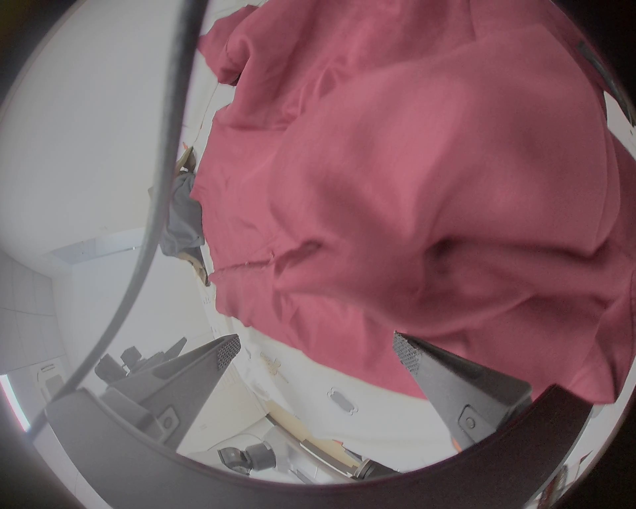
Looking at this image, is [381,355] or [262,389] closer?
[381,355]

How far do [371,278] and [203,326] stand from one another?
3.240 m

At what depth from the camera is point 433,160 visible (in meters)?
0.069

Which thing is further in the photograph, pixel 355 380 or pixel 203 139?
pixel 203 139

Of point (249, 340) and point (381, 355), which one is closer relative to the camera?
point (381, 355)

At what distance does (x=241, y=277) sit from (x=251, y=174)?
134mm

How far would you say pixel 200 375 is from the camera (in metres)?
0.054

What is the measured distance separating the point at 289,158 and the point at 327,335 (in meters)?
0.146

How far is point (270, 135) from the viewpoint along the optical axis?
15.1 centimetres

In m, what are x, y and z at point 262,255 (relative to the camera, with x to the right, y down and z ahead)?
(-0.064, 0.002, 0.194)

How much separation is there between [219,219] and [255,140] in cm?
20.7

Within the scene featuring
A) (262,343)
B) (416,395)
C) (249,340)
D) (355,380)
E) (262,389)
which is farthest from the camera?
(262,389)

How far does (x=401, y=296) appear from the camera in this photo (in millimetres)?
90

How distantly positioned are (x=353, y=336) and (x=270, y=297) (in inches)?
3.89

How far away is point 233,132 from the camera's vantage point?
7.42 inches

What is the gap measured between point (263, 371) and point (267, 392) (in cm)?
13.0

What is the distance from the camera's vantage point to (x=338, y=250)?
111 millimetres

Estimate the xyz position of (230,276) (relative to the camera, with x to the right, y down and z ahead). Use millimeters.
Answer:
(-145, 36, 268)

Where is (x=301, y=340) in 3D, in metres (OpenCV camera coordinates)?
(-0.016, 0.085, 0.160)

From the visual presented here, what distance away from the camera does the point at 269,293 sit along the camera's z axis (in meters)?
0.180

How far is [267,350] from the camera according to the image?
292 millimetres

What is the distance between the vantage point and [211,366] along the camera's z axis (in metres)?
0.063

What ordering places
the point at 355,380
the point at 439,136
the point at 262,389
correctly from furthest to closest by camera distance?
the point at 262,389 > the point at 355,380 > the point at 439,136
